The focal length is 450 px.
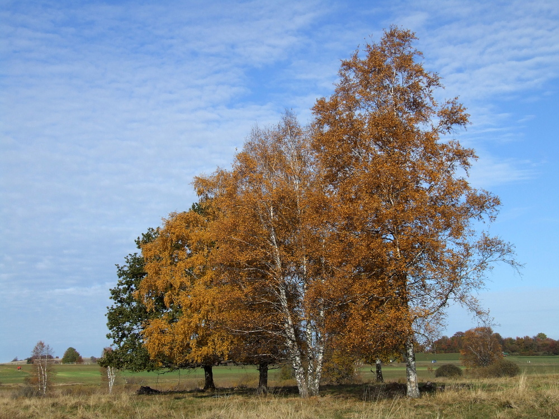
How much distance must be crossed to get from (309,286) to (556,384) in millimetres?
9666

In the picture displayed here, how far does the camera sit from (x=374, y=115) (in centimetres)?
1708

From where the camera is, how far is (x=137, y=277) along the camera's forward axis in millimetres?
30031

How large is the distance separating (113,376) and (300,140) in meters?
33.1

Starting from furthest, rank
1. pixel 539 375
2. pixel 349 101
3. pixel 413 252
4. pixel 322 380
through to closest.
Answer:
pixel 322 380
pixel 539 375
pixel 349 101
pixel 413 252

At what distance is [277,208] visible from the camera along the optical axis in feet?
69.1

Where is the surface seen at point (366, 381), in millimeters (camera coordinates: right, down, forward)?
(6547, 12864, 33531)

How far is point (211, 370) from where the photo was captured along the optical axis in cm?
2953

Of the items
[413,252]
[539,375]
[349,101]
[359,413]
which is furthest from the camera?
[539,375]

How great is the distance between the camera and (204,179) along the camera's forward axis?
89.0 feet

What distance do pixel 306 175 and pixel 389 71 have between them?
20.6 ft

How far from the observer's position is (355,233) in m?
16.0

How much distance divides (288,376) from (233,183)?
21.8 meters

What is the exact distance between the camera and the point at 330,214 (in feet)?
53.2

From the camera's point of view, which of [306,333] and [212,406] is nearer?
[212,406]

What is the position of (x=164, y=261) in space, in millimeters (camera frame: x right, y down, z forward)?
(-6835, 3062, 26531)

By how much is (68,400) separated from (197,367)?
32.1ft

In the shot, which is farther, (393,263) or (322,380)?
(322,380)

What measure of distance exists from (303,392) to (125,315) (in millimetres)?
14607

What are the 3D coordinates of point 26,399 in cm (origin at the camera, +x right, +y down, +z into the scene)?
(-1215, 911, 2152)

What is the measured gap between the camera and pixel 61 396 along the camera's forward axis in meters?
22.4

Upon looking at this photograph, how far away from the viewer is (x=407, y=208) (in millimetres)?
15414

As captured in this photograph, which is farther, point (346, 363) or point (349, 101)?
point (346, 363)
